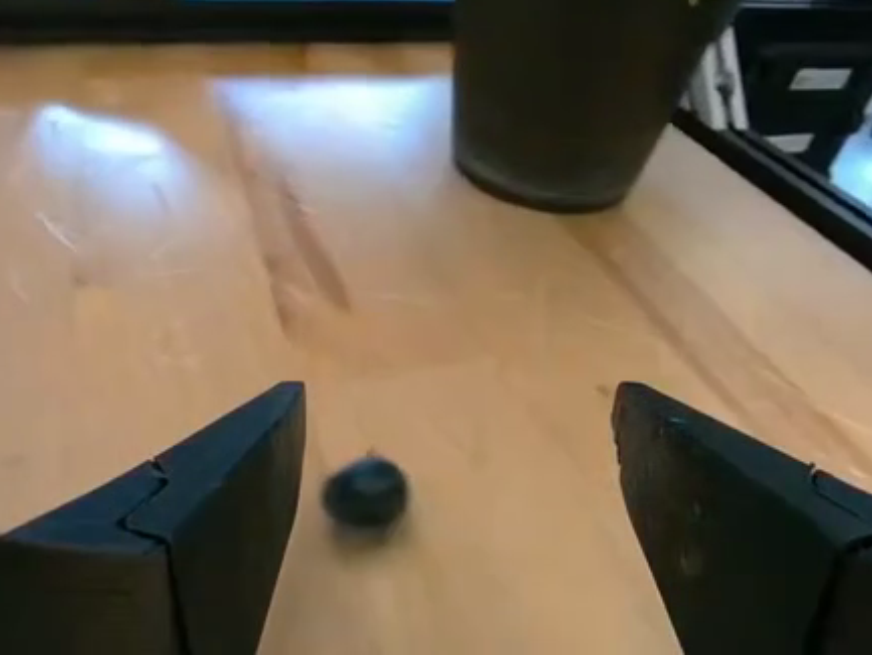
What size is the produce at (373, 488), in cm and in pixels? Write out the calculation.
True size ≈ 1.5 cm
Edges: (334, 523), (398, 468)
Size in the image = √((398 - 334)² + (523 - 468)²) = 84 px
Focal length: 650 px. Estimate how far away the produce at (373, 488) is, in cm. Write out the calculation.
Depth = focal length × true size / size in the image = 650 × 1.5 / 84 = 11.6 cm
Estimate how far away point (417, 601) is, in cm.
11.2
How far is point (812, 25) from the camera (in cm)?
38.1
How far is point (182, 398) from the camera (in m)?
0.14
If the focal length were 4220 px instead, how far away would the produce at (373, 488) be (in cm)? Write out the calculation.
Depth = focal length × true size / size in the image = 4220 × 1.5 / 84 = 75.4 cm
